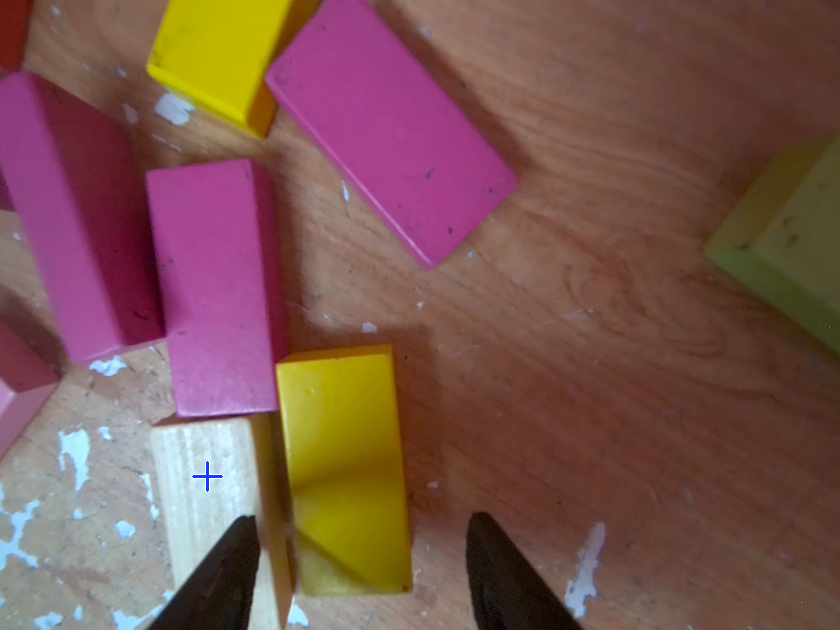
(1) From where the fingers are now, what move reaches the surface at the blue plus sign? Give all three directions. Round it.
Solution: 4cm to the left, then 1cm up, then 1cm forward
